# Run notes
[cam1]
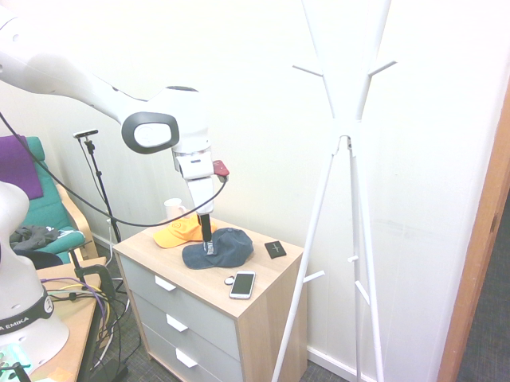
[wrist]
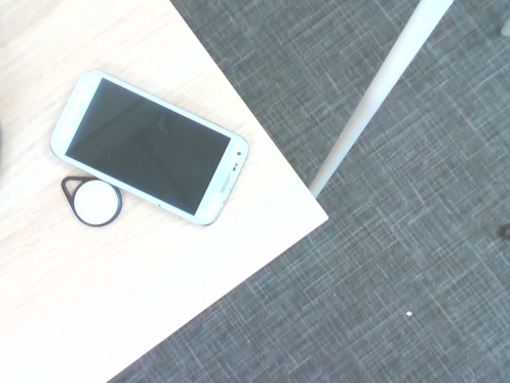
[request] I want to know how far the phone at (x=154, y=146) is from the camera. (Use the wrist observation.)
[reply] ~16.9 inches
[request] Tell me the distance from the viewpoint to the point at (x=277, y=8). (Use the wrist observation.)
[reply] ~49.1 inches
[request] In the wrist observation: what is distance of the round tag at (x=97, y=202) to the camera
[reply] ~17.1 inches
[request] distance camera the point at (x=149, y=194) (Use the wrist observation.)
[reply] ~16.9 inches
